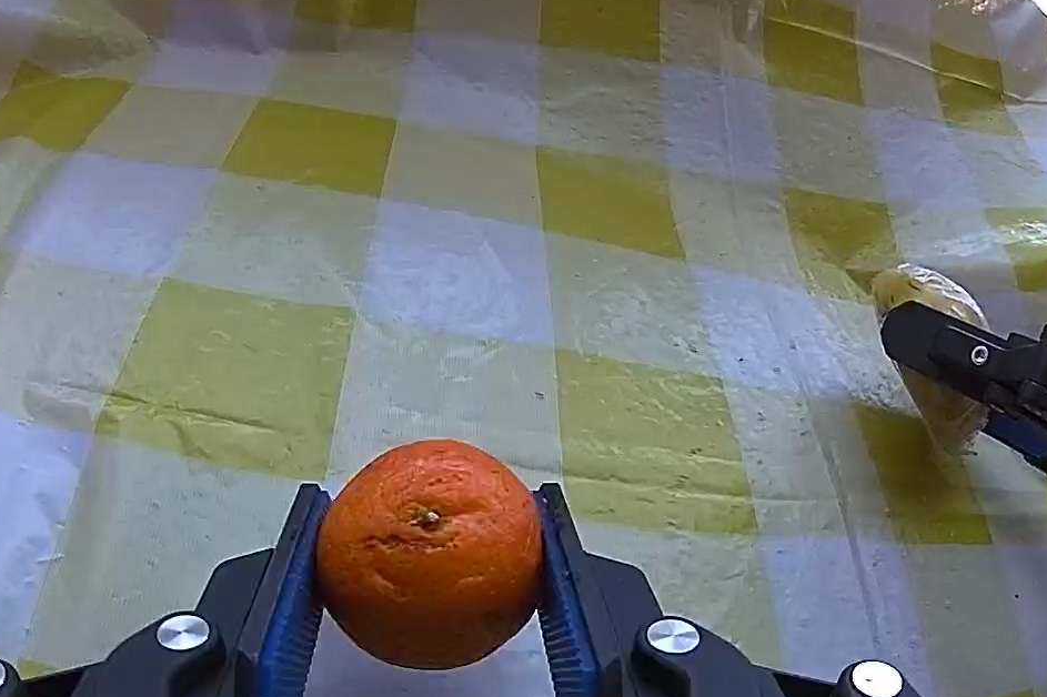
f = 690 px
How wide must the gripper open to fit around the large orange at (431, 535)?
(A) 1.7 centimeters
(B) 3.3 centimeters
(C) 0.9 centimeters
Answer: B
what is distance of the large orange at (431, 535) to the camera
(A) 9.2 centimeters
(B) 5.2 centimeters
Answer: A
